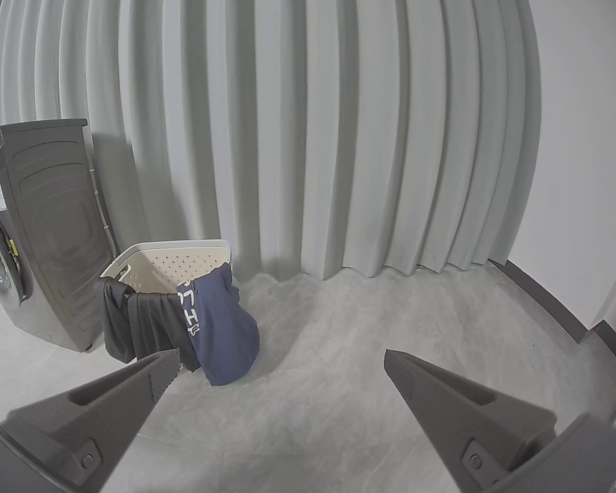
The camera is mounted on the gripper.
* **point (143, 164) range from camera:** 28.8 inches
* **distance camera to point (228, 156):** 30.4 inches
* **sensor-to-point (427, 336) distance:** 31.9 inches
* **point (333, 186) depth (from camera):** 34.8 inches
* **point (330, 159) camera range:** 33.3 inches
